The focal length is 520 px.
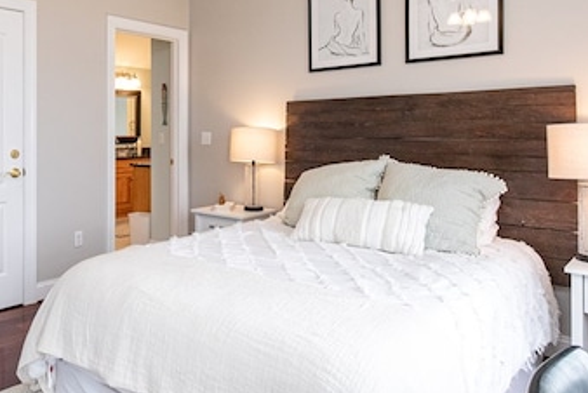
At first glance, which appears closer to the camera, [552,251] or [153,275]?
[153,275]

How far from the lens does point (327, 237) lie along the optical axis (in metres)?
2.70

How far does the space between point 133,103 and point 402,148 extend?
5.41 meters

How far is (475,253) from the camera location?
2.58m

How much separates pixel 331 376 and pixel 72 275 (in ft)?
3.88

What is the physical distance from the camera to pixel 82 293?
1.97 meters

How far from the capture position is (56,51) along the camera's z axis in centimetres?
343

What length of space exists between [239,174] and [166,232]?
1.18 meters

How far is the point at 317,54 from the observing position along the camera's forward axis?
3766 millimetres

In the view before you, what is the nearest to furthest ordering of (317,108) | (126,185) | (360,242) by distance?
1. (360,242)
2. (317,108)
3. (126,185)

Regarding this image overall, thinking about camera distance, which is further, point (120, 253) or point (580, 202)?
point (580, 202)

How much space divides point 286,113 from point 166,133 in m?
1.52

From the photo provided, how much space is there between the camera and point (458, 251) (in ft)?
8.51

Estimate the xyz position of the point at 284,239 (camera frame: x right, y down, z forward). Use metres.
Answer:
(-0.06, 0.21, 2.72)

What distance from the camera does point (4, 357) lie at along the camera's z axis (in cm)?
273

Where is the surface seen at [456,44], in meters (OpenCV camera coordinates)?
(0.94, -0.91, 3.25)

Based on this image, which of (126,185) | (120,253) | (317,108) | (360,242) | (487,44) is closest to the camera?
(120,253)

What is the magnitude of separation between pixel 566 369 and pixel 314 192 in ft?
7.00

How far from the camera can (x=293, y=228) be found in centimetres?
306

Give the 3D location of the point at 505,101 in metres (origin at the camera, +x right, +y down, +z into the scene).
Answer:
(1.12, -0.53, 3.09)

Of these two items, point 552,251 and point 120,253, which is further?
point 552,251

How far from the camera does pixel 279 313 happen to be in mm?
1621

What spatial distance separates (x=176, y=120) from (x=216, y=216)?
3.71 feet
